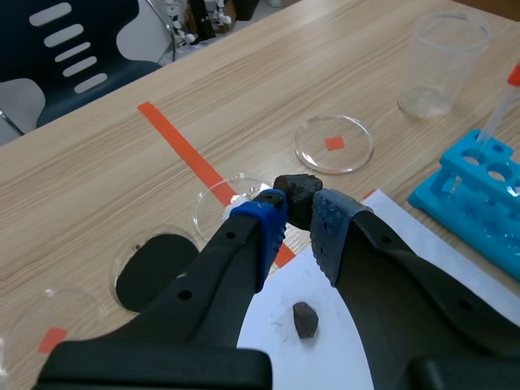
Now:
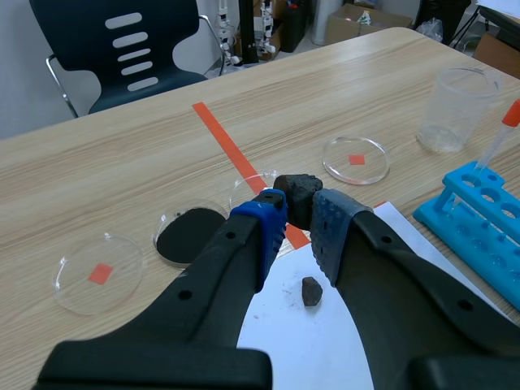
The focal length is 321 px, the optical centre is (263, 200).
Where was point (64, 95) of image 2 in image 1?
[1, 112]
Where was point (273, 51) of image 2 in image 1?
[229, 22]
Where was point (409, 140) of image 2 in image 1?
[391, 108]
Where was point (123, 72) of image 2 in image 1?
[65, 74]
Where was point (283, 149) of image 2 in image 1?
[248, 143]
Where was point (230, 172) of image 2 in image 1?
[191, 183]
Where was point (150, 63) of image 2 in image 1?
[94, 58]
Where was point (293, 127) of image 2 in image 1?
[257, 115]
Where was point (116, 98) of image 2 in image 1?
[63, 105]
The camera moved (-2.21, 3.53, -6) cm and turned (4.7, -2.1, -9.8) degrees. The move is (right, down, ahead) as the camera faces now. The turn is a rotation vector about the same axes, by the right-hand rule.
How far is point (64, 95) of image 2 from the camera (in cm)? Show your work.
Same point in image 1: (1, 112)
Lens distortion: small
With the camera's turn undone = (1, 112) rotated by (-4.7, 2.1, 9.8) degrees = (41, 102)
Parallax in x = 41 − 64 = -23 px
Pixels from centre = 41 − 263 = -222 px
Depth = (focal length × move right − pixels from centre × move ahead) / parallax = (321 × (-2.21) − (-222) × (-6)) / (-23) = (-709.41 − 1332) / (-23) = -2041.41 / (-23) = 88.8 cm
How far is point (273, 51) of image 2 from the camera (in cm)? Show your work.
Same point in image 1: (229, 22)
Lens distortion: small
With the camera's turn undone = (229, 22) rotated by (-4.7, 2.1, 9.8) degrees = (269, 53)
Parallax in x = 269 − 273 = -4 px, too small to triangulate
Depth ≈ 203.8 cm
